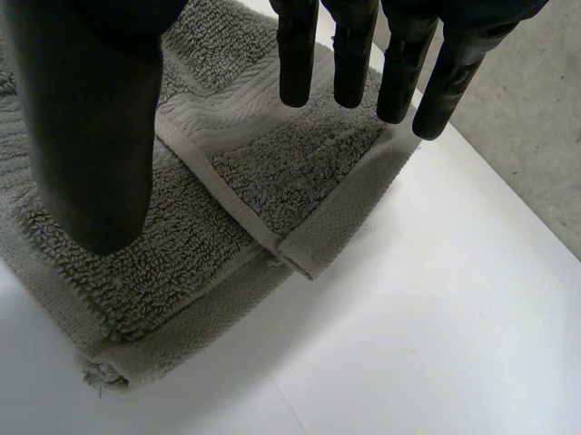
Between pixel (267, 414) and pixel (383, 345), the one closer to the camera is pixel (267, 414).
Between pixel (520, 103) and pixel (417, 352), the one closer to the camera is pixel (417, 352).
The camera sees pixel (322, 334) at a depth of 27.1 cm.
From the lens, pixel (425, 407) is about 27.4 cm away.
